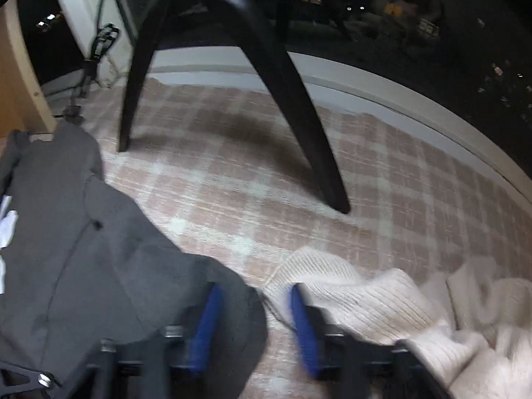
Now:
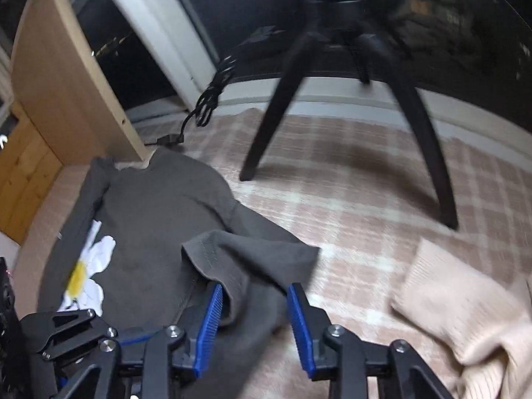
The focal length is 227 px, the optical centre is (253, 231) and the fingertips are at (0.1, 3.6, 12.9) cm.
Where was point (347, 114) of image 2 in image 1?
[244, 84]
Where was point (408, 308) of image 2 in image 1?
[274, 302]
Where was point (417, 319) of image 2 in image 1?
[287, 316]
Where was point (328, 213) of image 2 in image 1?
[186, 186]
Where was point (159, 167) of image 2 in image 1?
[58, 139]
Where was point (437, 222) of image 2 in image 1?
[319, 202]
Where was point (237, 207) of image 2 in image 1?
[90, 181]
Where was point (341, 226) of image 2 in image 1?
[197, 200]
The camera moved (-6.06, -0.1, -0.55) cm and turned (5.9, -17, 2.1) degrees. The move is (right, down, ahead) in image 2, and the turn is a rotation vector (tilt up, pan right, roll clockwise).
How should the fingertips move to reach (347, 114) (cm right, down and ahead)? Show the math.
In image 1: (244, 84)
Lens distortion: too large to triangulate
Estimated depth ≈ 21.4 cm
Right of the camera ≈ 10.4 cm
Down from the camera ≈ -13.0 cm
From the fingertips = (right, down, depth) − fingertips = (10.4, -13.0, 21.4) − (0.1, 3.6, 12.9) = (10.3, -16.6, 8.5) cm
Between the fingers? no
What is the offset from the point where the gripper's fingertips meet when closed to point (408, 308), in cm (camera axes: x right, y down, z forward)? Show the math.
In image 1: (274, 302)
Lens distortion: too large to triangulate
Estimated depth ≈ 12.1 cm
Right of the camera ≈ 10.5 cm
Down from the camera ≈ 5.2 cm
From the fingertips = (right, down, depth) − fingertips = (10.5, 5.2, 12.1) − (0.1, 3.6, 12.9) = (10.4, 1.6, -0.8) cm
Between the fingers? no
